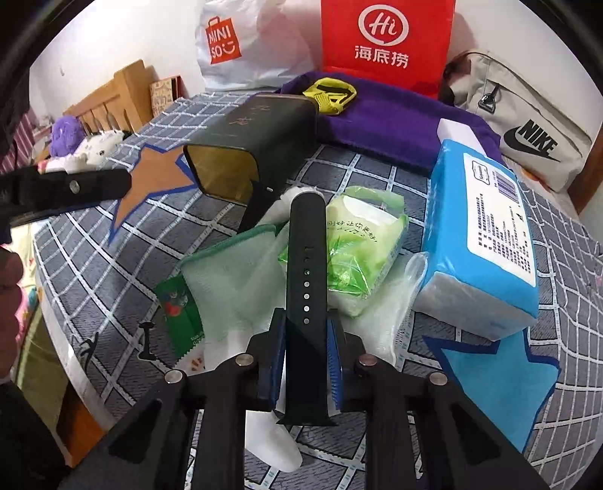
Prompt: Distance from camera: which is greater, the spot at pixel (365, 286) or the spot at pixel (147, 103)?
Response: spot at pixel (147, 103)

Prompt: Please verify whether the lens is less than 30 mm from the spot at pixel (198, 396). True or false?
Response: False

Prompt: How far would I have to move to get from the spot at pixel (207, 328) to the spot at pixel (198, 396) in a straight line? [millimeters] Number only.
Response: 68

